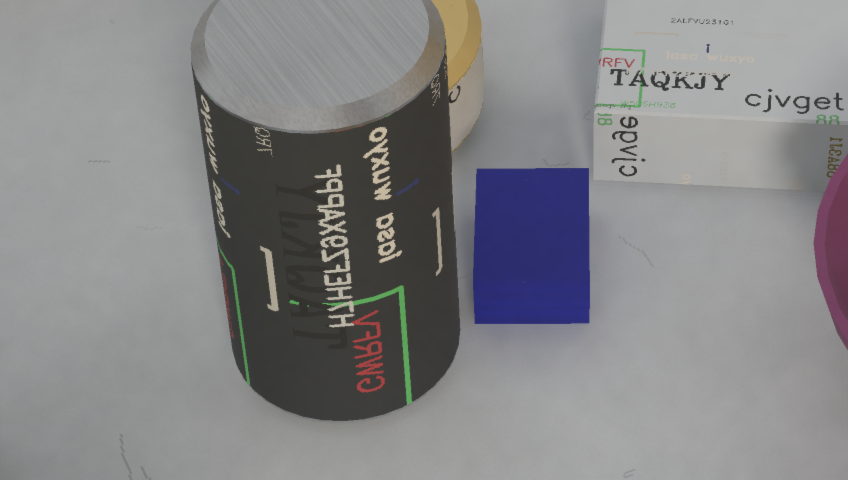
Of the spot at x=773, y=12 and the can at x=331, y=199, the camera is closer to the can at x=331, y=199.
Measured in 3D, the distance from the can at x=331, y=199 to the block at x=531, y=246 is 10.5 cm.
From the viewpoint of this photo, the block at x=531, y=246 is 77.1 cm away.
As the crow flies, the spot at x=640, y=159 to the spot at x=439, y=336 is 10.1 cm.
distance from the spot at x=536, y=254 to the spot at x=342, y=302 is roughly 8.0 cm
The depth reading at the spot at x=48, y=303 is 78.9 cm.
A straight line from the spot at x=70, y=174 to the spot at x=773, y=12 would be 22.3 cm long.
